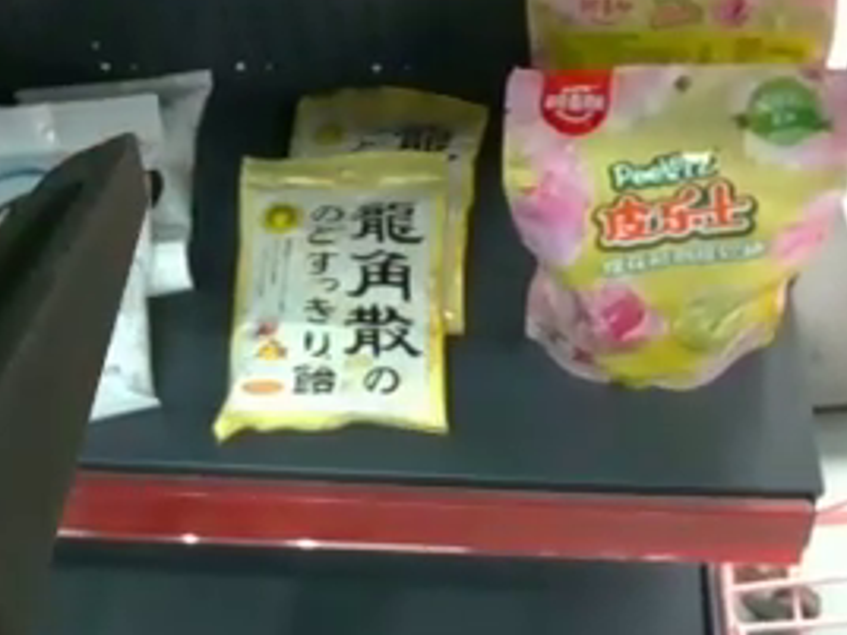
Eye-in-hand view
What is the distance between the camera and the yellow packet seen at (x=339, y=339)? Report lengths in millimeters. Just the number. 609
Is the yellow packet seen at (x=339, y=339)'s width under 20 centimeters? Yes
